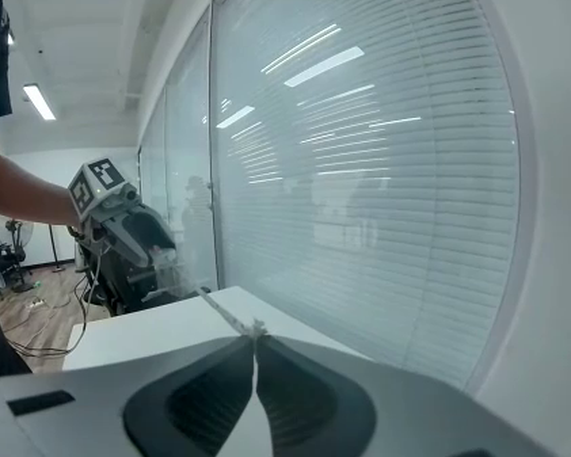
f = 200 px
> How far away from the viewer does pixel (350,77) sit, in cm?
Roughly 42.9 cm
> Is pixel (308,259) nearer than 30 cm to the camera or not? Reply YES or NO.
NO
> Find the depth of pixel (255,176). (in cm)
Roughly 73.1 cm
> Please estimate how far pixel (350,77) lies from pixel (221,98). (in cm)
Roughly 65.6 cm
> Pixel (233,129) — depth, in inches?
Roughly 31.4 in
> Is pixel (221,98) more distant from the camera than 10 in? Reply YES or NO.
YES
